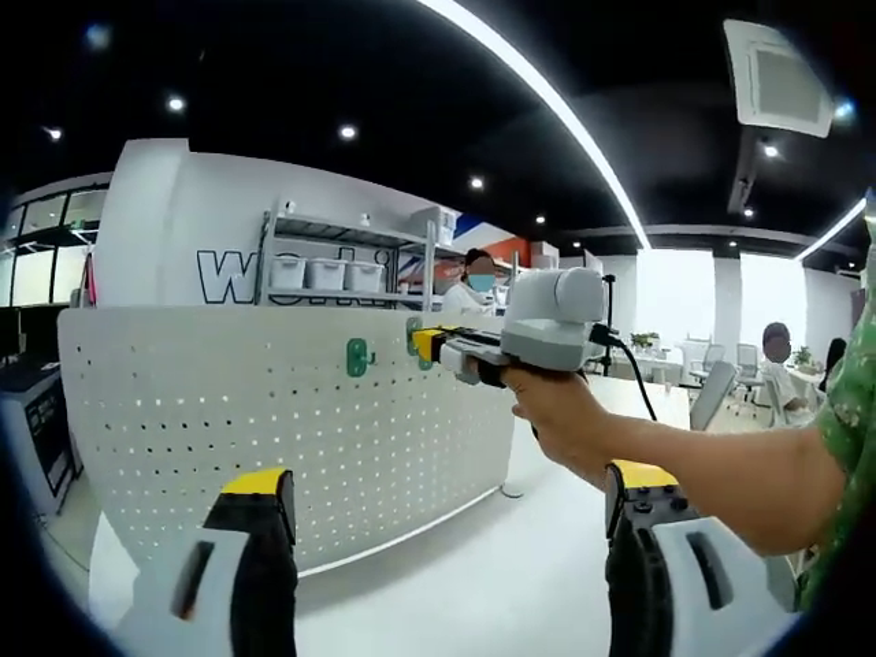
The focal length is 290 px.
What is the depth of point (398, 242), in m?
2.774
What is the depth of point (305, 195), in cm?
234.7
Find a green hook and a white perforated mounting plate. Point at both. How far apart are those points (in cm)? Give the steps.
Green hook: at (359, 360), depth ≈ 32.4 cm
White perforated mounting plate: at (205, 412), depth ≈ 20.5 cm
Gap in the image plane ≈ 14.4 cm
Depth gap = 32.4 - 20.5 = 11.9 cm
Total distance = sqrt(gap in the image plane^2 + depth gap^2) = sqrt(14.4^2 + 11.9^2) = 18.7 cm
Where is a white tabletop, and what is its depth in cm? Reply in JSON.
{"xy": [479, 575], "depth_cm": 31.4}
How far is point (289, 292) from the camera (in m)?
1.873
